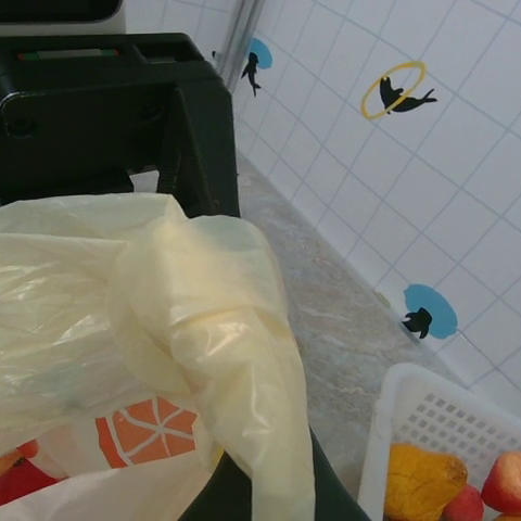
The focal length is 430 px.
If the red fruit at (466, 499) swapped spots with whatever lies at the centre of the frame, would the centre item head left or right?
Right.
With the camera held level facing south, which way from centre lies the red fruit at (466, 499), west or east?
West.
